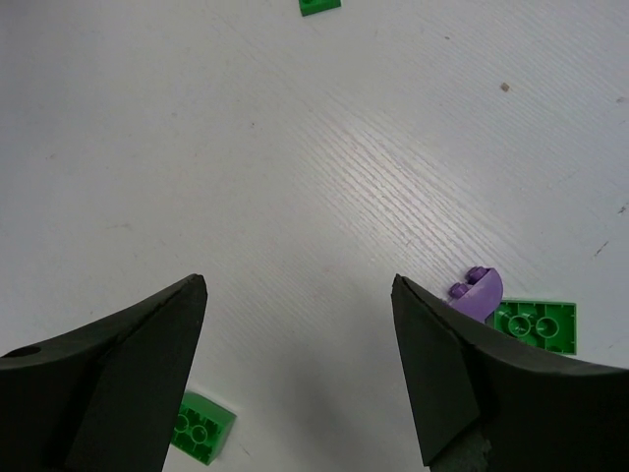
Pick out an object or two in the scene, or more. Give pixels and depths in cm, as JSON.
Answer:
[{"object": "purple brick", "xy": [477, 292], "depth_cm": 23.5}, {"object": "counter", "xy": [295, 147], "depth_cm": 29.7}]

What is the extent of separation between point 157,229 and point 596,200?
32.3 centimetres

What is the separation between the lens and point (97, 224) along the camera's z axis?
326 millimetres

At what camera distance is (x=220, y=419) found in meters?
0.276

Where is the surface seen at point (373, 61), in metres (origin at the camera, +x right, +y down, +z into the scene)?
(0.045, -0.136, 0.289)

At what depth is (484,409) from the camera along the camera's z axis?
0.234 feet

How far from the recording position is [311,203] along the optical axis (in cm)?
29.1

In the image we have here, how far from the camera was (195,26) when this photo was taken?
0.321m

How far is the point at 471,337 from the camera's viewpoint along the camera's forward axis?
87mm

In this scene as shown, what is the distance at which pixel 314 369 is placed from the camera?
11.12 inches

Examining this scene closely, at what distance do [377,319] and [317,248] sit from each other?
0.221ft

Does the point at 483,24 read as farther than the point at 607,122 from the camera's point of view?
Yes

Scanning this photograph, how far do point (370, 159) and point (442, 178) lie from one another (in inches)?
2.12

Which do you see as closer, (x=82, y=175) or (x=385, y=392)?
(x=385, y=392)

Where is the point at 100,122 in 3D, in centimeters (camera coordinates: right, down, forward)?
(-18.7, -10.4, 33.3)

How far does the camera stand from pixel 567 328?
0.764 ft

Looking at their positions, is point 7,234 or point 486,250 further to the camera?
point 7,234

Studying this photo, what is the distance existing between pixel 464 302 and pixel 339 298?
0.287 feet
